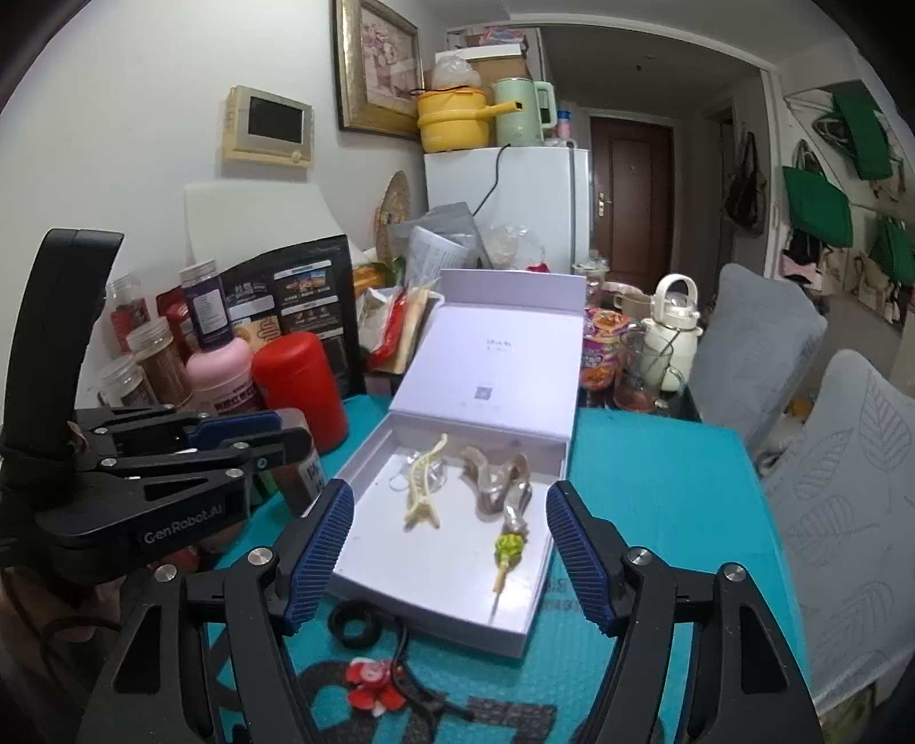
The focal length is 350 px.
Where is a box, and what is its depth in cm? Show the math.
Location: (490, 378)
Opposite edges: (369, 435), (565, 470)
Apparent span = √((565 - 369)² + (470 - 435)²) = 199 px
True span ≈ 23.3 cm
Distance = focal length · true span / apparent span = 350 · 23.3 / 199 = 41.0 cm
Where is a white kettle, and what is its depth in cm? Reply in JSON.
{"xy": [672, 324], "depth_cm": 47.2}
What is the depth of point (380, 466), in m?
0.421
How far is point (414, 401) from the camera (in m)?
0.438
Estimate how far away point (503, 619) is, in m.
0.254
